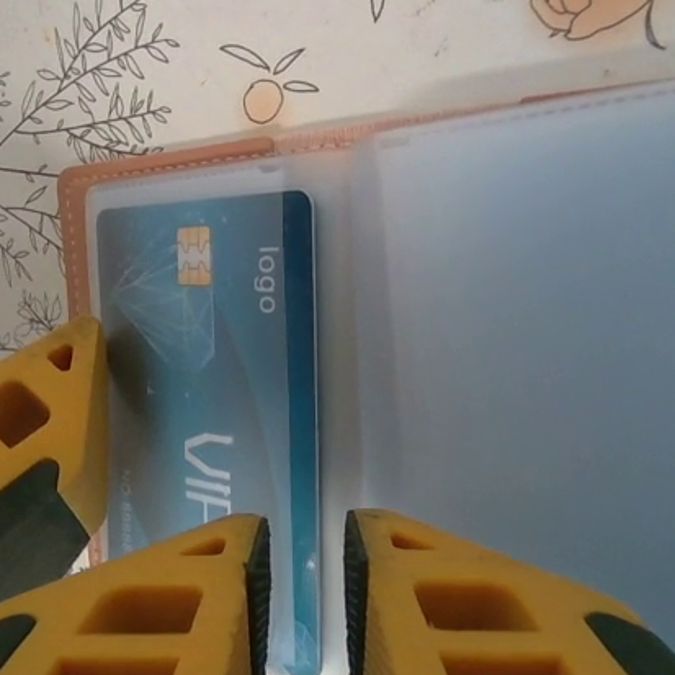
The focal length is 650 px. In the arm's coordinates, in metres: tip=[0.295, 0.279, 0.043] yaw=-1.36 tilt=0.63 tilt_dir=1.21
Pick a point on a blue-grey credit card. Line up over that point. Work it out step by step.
Blue-grey credit card: at (206, 281)
Where the gripper would land: (382, 482)
Error right in the image ≈ -0.032 m
Error up in the image ≈ 0.036 m
Image right, in the arm's axes = (cos(yaw), sin(yaw)) = (cos(-1.36), sin(-1.36)) = (0.209, -0.978)
Image up, in the arm's axes = (-sin(yaw), cos(yaw)) = (0.978, 0.209)
Move = error right * image right + error up * image up = -0.032 * (0.209, -0.978) + 0.036 * (0.978, 0.209) = (0.029, 0.039) m
Goal = tip + move = (0.295, 0.279) + (0.029, 0.039) = (0.324, 0.318) m
Length of the move = sqrt(0.029^2 + 0.039^2) = 0.049 m
Already lined up (within 0.02 m)? 0.049 >= 0.02, so no
